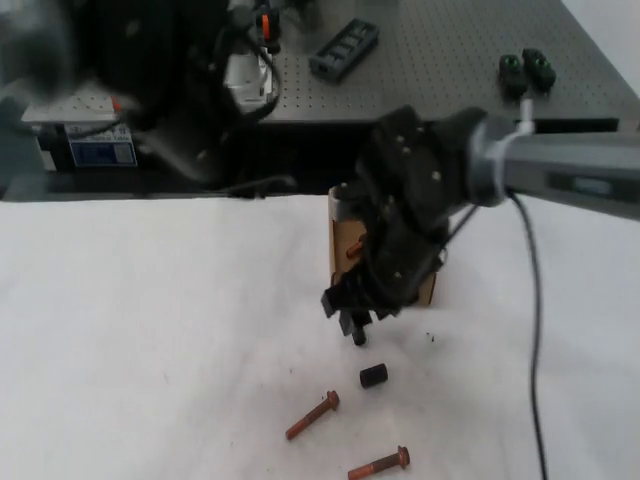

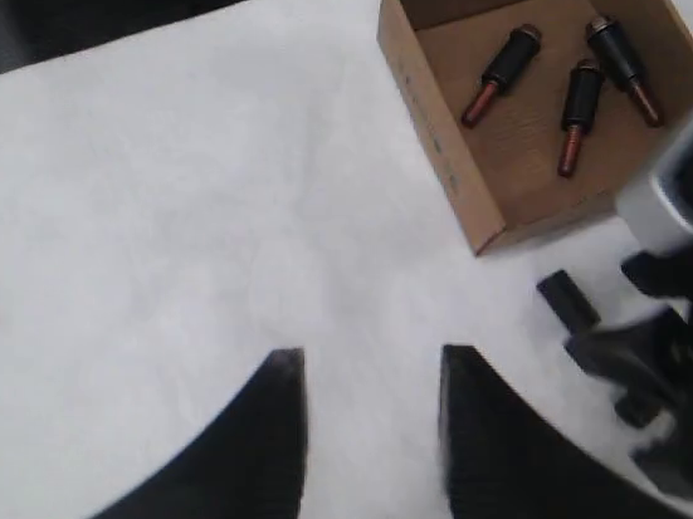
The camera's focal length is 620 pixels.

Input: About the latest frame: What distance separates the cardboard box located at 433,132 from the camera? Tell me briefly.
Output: The estimated depth of the cardboard box located at 433,132 from the camera is 33.2 cm.
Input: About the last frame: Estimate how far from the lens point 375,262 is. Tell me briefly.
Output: The depth of point 375,262 is 33.6 cm.
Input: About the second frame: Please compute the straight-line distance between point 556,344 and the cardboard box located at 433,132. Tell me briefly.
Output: The cardboard box located at 433,132 lies at a distance from point 556,344 of about 13.1 cm.
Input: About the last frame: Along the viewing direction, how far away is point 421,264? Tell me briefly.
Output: Along the camera's viewing axis, point 421,264 is 33.7 cm out.
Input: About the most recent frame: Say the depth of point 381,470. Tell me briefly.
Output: The distance from the camera to point 381,470 is 31.4 cm.
